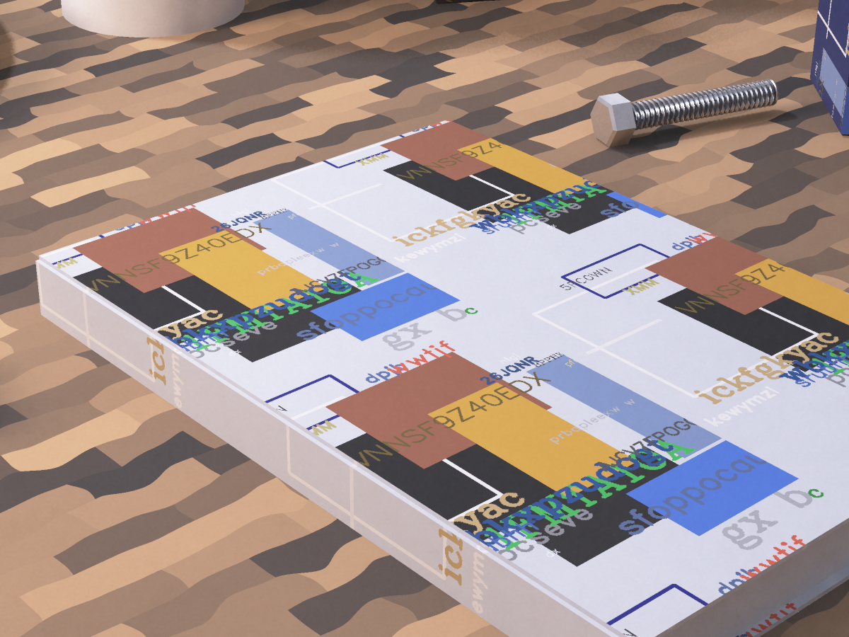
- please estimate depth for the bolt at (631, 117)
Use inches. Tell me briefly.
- Depth: 19.6 inches.
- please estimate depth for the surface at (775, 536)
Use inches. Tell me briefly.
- Depth: 12.4 inches.
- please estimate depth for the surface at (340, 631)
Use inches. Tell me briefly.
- Depth: 12.4 inches.
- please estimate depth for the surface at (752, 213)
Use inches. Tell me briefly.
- Depth: 18.3 inches.
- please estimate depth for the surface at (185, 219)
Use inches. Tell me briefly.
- Depth: 16.7 inches.
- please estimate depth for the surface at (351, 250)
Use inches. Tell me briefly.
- Depth: 16.2 inches.
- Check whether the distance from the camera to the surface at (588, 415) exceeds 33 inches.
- no
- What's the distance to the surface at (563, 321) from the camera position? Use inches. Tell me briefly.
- Around 15.1 inches.
